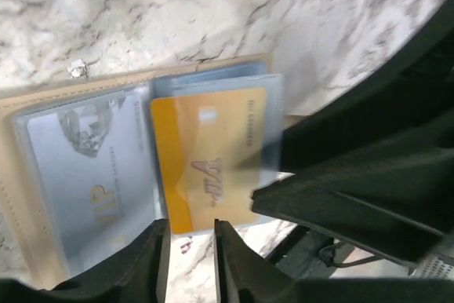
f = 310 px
(1) Sweeping the pale grey-blue credit card at <85, 184> away from the orange-yellow credit card at <207, 165> means moving it which way in the image, right or left?
Solution: Left
(2) Asked which side of the pale grey-blue credit card at <85, 184> the orange-yellow credit card at <207, 165> is on, which answer would be the truth, right or left?
Solution: Right
(3) Seen through the front of a slide of this image, which side holds the card holder at <3, 158>, right or left?
Solution: Left
